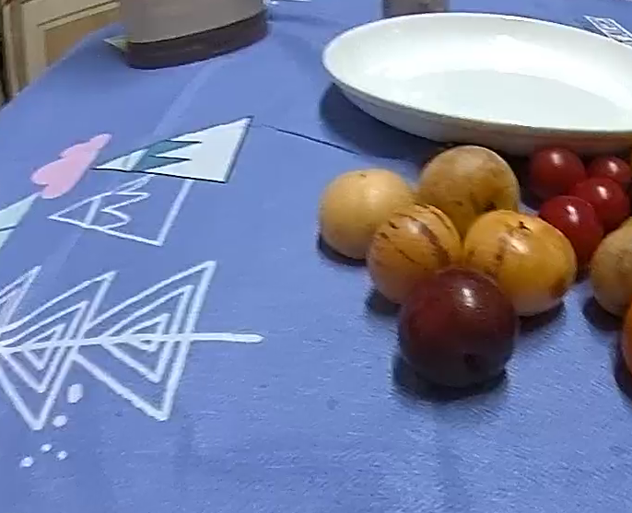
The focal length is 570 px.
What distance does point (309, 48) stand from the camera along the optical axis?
51.7cm

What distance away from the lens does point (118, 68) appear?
1.846 feet

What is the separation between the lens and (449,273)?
0.18 metres

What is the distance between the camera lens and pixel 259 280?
247 mm

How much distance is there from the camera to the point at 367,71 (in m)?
0.40

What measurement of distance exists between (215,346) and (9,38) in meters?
1.61

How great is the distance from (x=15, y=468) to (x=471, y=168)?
0.21 metres

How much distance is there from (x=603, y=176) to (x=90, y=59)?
1.893 feet

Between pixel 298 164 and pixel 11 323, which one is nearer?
pixel 11 323

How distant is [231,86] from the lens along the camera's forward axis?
456 mm

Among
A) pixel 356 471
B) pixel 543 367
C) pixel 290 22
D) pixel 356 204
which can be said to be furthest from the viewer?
pixel 290 22

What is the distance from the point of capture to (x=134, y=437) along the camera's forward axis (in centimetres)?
18.6

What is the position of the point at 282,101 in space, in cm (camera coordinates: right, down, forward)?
(-2.7, -11.5, 41.0)

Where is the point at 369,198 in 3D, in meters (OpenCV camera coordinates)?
(0.022, -0.025, 0.238)

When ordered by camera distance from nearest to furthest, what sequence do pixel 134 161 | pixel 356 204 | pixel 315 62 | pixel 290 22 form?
pixel 356 204, pixel 134 161, pixel 315 62, pixel 290 22

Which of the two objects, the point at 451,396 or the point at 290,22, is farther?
the point at 290,22

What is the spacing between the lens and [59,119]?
1.527ft

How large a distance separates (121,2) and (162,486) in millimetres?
527

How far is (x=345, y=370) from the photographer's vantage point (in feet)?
0.65

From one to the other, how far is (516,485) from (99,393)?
0.15 m

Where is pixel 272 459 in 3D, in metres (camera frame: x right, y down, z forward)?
(-0.015, 0.064, 0.173)

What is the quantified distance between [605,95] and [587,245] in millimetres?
227

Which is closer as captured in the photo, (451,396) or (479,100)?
(451,396)
